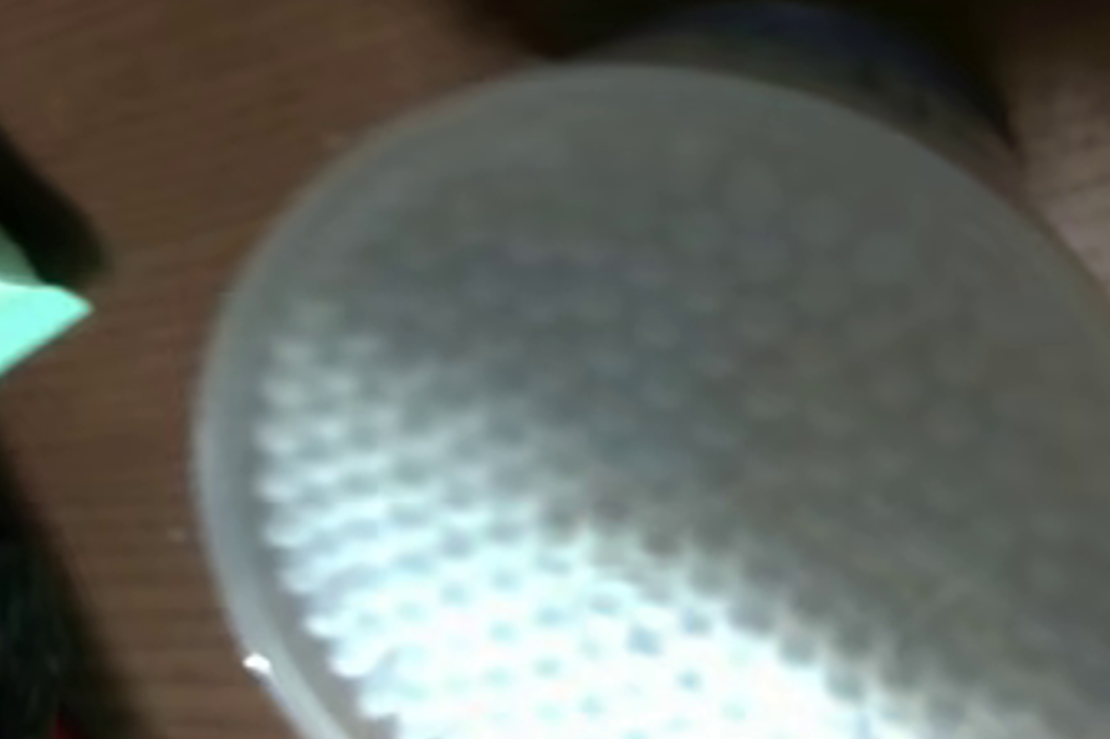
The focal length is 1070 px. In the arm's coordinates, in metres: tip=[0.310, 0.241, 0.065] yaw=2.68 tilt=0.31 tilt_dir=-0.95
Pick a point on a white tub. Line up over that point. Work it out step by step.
White tub: at (688, 451)
Going straight down, the gripper lands at: (576, 639)
Offset right in the image: about 0.010 m
Offset up in the image: about 0.024 m
Image right, in the arm's axes = (cos(yaw), sin(yaw)) = (cos(2.68), sin(2.68)) = (-0.895, 0.445)
Image up, in the arm's axes = (-sin(yaw), cos(yaw)) = (-0.445, -0.895)
Move = offset right * image right + offset up * image up = 0.010 * (-0.895, 0.445) + 0.024 * (-0.445, -0.895) = (-0.020, -0.017) m
Target = tip + move = (0.310, 0.241) + (-0.020, -0.017) = (0.290, 0.224) m
Distance to move = sqrt((-0.020)^2 + (-0.017)^2) = 0.026 m
Lined up before moving (within 0.02 m)? 0.026 >= 0.02, so no
